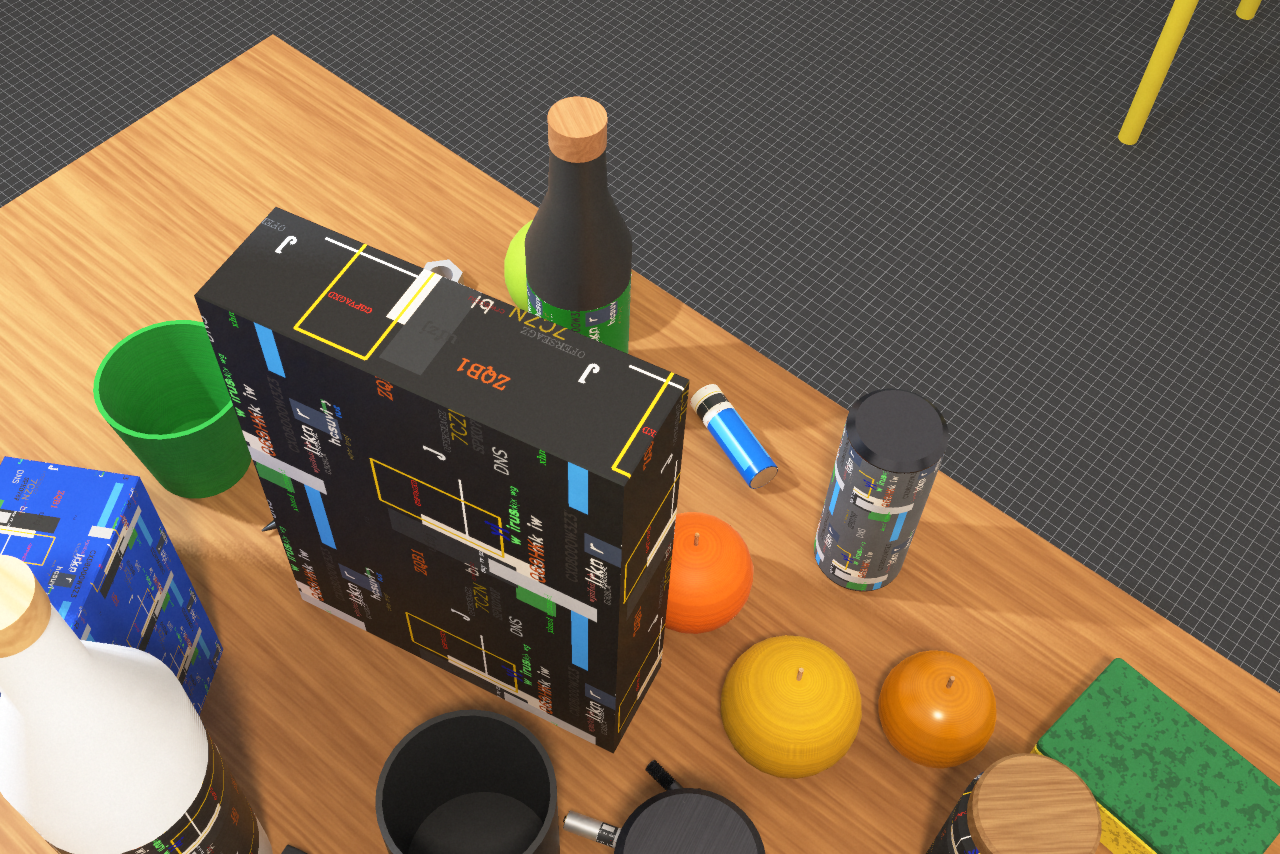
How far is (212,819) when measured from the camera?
0.60 metres

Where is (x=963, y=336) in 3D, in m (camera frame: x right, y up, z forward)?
(0.420, 0.118, 1.801)

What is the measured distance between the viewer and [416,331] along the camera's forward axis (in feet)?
1.86

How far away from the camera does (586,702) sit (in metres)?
0.71

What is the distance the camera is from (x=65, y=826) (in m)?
0.53

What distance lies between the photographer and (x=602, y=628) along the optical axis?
2.075ft

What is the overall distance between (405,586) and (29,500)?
18.2cm

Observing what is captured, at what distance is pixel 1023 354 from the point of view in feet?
5.86

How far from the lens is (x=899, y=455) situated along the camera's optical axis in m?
0.70

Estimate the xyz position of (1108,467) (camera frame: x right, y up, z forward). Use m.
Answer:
(0.571, -0.049, 1.690)

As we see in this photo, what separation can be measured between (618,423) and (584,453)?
1.9 cm

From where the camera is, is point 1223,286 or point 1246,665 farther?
point 1223,286

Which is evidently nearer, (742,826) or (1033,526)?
(742,826)

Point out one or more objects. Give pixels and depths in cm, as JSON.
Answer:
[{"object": "bottle", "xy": [580, 232], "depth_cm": 73.7}, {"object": "box", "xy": [456, 469], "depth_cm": 58.2}]

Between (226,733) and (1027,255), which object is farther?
(1027,255)

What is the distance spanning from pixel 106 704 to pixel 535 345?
0.697 ft

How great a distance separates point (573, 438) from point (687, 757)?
0.28 m

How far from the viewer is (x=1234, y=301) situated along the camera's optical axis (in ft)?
6.07
